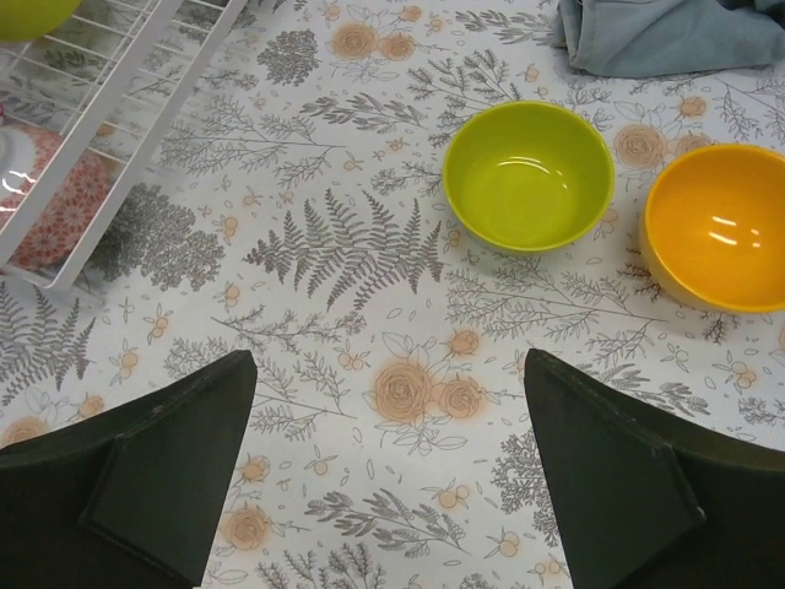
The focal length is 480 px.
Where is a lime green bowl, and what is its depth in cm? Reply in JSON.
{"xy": [528, 165], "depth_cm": 36.6}
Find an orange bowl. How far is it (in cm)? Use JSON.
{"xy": [713, 232], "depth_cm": 33.6}
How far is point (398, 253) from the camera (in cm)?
37.1
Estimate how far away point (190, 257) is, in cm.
38.9
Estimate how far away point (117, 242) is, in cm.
40.0
